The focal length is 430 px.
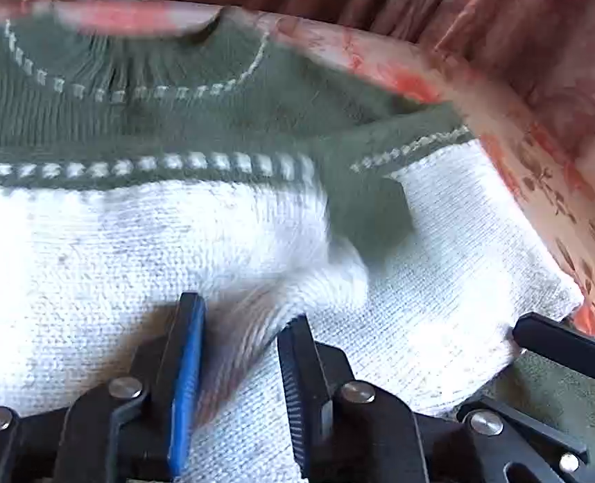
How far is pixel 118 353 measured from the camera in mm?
104

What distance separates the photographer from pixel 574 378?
20.2cm

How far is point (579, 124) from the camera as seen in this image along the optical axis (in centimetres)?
42.2

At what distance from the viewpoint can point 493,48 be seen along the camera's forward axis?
482mm

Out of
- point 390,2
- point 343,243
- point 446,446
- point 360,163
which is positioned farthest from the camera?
point 390,2

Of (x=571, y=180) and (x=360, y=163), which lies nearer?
(x=360, y=163)

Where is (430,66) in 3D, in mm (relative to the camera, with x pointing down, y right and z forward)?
(-173, 140, 394)

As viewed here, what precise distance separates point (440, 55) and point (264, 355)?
17.14 inches

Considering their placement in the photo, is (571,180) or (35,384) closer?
(35,384)

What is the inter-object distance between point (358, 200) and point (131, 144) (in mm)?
97

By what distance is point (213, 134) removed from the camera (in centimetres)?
17.7

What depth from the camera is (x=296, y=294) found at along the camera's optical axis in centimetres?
11.9

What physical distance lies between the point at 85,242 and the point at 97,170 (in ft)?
0.10

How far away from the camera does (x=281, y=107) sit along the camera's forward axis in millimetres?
217

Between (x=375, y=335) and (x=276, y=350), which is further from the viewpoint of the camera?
(x=375, y=335)

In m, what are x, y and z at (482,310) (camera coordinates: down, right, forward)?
(0.032, 0.084, 0.179)

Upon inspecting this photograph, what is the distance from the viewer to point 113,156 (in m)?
0.14

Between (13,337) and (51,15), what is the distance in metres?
0.18

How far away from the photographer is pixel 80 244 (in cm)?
11.5

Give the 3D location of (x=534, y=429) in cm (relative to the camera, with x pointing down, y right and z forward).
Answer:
(6.6, 8.3, 12.0)

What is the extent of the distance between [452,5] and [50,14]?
1.339 ft

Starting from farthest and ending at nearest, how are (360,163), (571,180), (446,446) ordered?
(571,180)
(360,163)
(446,446)

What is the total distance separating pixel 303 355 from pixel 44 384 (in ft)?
0.22
